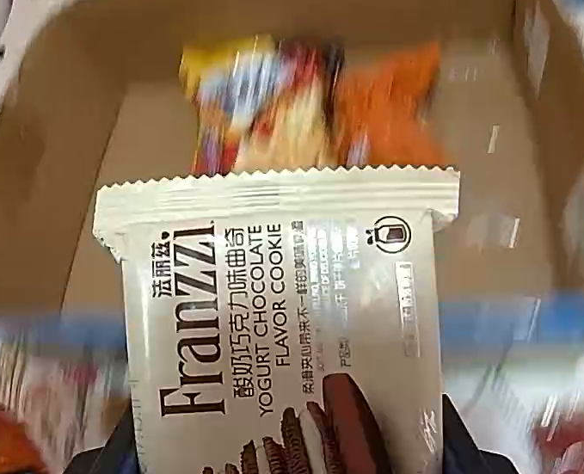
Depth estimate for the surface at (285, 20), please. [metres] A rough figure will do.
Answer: 0.35 m
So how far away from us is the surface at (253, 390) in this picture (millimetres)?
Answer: 97 mm
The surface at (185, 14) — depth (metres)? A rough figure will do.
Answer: 0.35 m
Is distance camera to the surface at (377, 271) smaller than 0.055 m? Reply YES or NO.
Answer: NO
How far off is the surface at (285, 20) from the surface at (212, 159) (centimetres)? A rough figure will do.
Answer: 12 cm
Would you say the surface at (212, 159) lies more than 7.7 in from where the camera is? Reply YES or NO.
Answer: YES
